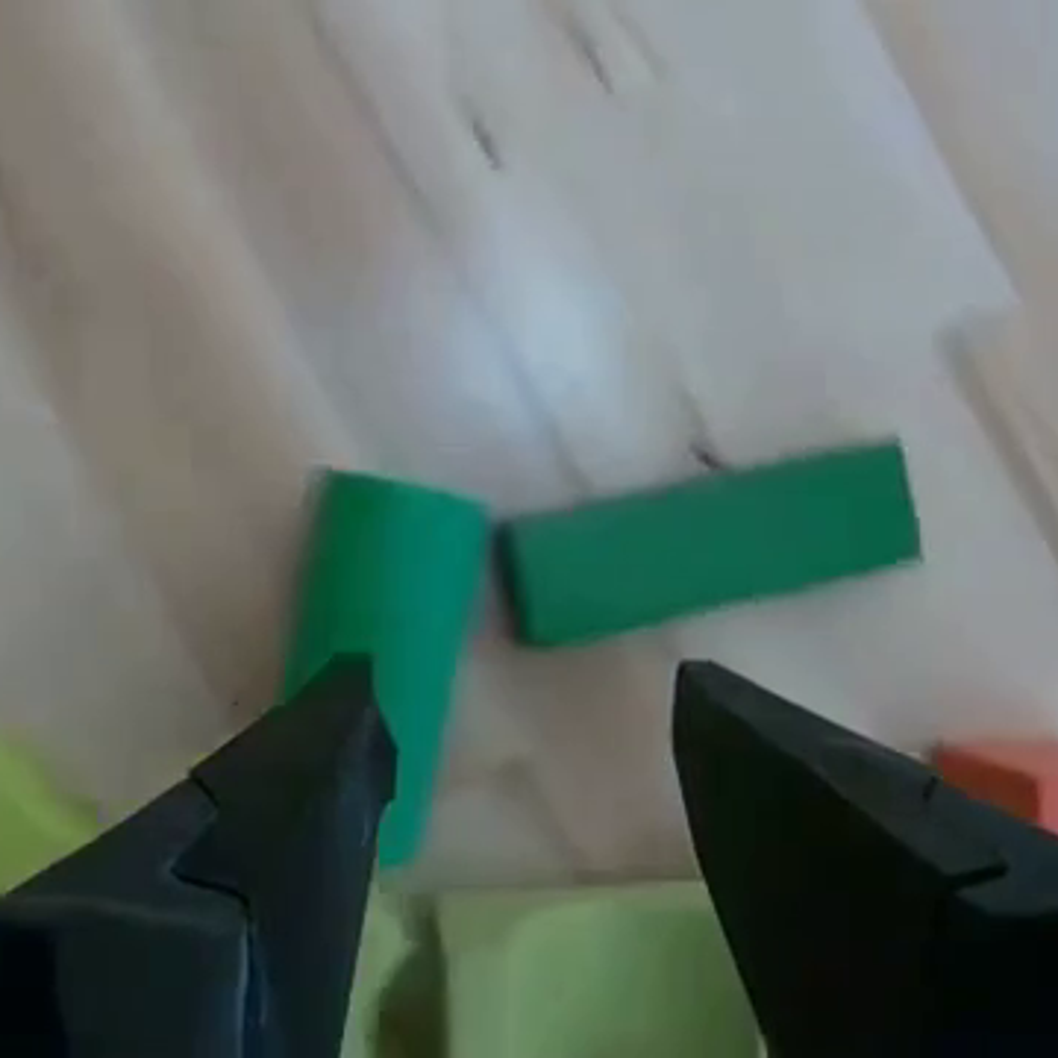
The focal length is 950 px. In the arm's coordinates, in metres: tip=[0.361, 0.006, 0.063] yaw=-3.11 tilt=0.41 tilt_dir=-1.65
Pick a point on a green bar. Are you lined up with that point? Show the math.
Green bar: at (639, 559)
Going straight down, the gripper lands at: (485, 646)
Gap right in the image ≈ 0.027 m
Gap up in the image ≈ 0.016 m
Image right, in the arm's axes = (cos(yaw), sin(yaw)) = (cos(-3.11), sin(-3.11)) = (-1.000, -0.032)
Image up, in the arm's axes = (-sin(yaw), cos(yaw)) = (0.032, -1.000)
Move = gap right × image right + gap up × image up = 0.027 × (-1.000, -0.032) + 0.016 × (0.032, -1.000) = (-0.026, -0.017) m
New position = tip + move = (0.361, 0.006) + (-0.026, -0.017) = (0.335, -0.011) m
Distance to move = √((-0.026)² + (-0.017)²) = 0.031 m
Lined up (within 0.02 m)? 0.031 ≥ 0.02, so no
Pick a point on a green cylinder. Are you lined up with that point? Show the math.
Green cylinder: at (398, 542)
Going straight down, the gripper lands at: (485, 646)
Gap right in the image ≈ -0.016 m
Gap up in the image ≈ 0.019 m
Image right, in the arm's axes = (cos(yaw), sin(yaw)) = (cos(-3.11), sin(-3.11)) = (-1.000, -0.032)
Image up, in the arm's axes = (-sin(yaw), cos(yaw)) = (0.032, -1.000)
Move = gap right × image right + gap up × image up = -0.016 × (-1.000, -0.032) + 0.019 × (0.032, -1.000) = (0.017, -0.018) m
New position = tip + move = (0.361, 0.006) + (0.017, -0.018) = (0.378, -0.012) m
Distance to move = √(0.017² + (-0.018)²) = 0.025 m
Lined up (within 0.02 m)? 0.025 ≥ 0.02, so no
